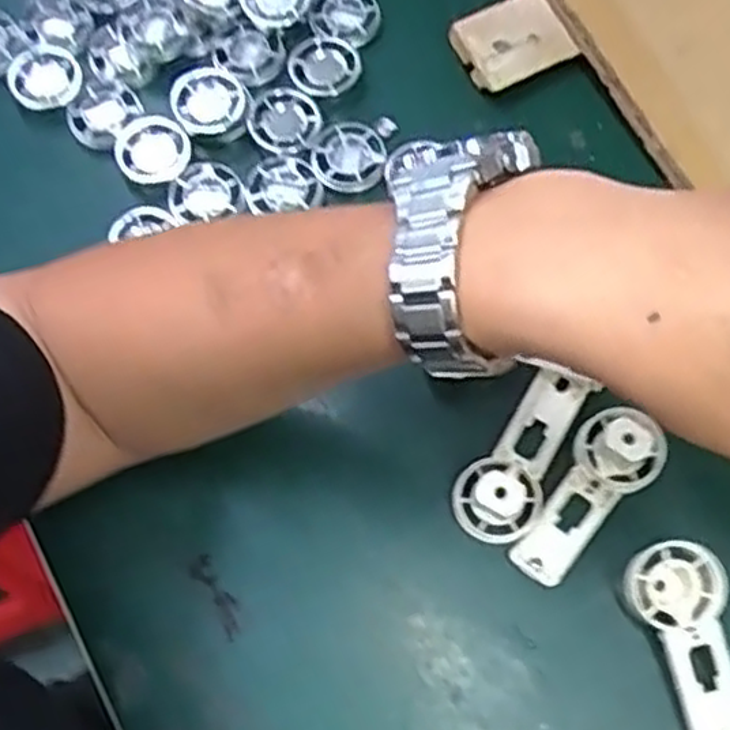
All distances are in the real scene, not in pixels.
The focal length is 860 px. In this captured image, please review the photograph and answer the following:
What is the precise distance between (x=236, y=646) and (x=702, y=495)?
9.01 inches

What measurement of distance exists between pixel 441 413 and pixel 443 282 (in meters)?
0.176

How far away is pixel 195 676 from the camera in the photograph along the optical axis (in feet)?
1.239

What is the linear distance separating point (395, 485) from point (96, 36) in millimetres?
303

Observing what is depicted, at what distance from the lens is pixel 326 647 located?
386mm

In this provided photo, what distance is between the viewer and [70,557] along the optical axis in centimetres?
38.2

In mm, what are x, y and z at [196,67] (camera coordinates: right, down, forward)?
(-91, -157, 494)

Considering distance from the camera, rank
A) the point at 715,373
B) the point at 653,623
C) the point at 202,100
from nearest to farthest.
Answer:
the point at 715,373, the point at 653,623, the point at 202,100

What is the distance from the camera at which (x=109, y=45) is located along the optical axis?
50.6 cm

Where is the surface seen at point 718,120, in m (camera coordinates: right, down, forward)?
(0.189, -0.128, 0.483)

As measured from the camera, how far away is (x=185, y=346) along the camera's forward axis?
313 millimetres

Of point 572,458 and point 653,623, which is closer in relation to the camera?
point 653,623

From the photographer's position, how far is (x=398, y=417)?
1.388ft

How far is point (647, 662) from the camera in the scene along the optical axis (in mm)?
373

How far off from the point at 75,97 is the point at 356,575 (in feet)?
1.000

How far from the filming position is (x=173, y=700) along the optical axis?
372 millimetres

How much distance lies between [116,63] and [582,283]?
363 millimetres

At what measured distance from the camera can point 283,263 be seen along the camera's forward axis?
0.290 m

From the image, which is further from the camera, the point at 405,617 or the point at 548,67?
the point at 548,67

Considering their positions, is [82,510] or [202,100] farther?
[202,100]

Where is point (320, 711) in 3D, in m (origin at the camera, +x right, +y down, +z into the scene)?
(-0.020, 0.158, 0.374)

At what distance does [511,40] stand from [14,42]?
0.275 metres

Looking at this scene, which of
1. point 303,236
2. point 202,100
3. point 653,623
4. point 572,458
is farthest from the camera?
point 202,100
